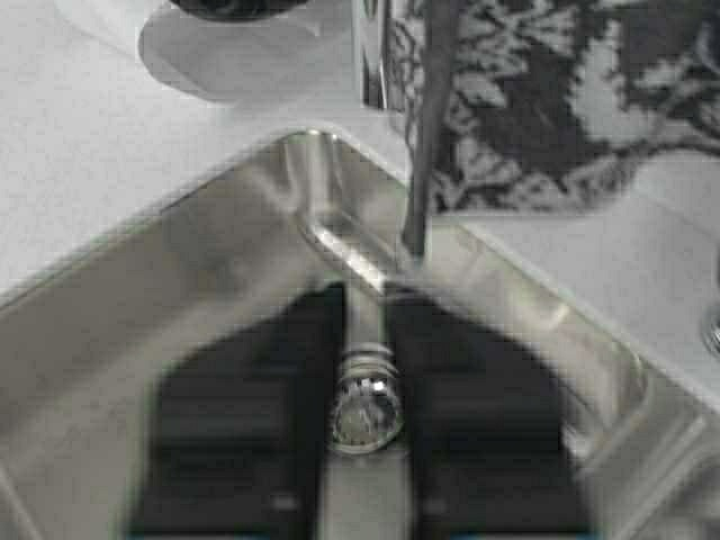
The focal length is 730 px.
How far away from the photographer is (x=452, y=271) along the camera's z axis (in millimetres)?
479

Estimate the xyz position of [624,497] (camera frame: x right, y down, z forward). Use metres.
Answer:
(0.124, 0.130, 0.384)

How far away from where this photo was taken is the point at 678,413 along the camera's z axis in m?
0.400

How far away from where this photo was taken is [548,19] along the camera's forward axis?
0.934 ft

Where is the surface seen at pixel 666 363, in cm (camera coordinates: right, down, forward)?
(15.8, 6.3, 41.7)

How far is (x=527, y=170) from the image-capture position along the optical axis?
33.2cm

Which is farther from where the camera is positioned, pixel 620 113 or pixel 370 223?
pixel 370 223

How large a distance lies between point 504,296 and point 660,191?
0.119 m

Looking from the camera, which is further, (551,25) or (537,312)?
(537,312)

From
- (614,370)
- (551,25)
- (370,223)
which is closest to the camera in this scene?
(551,25)

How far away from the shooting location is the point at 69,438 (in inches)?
21.38

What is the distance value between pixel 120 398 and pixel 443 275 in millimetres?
275

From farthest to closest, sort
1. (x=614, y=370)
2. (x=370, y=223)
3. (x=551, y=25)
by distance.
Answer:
(x=370, y=223) > (x=614, y=370) > (x=551, y=25)

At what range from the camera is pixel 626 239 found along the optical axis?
0.473 m

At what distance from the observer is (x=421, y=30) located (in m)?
0.266

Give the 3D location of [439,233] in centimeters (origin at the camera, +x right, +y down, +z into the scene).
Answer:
(3.2, -1.4, 49.5)

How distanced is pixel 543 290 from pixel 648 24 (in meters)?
0.221

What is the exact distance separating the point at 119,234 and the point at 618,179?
349 millimetres

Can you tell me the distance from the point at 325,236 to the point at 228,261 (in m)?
0.082

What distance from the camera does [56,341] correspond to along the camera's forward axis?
51.9 cm

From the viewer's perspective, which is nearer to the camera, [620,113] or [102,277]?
[620,113]

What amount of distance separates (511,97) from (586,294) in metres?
0.183

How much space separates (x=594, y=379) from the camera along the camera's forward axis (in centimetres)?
42.0
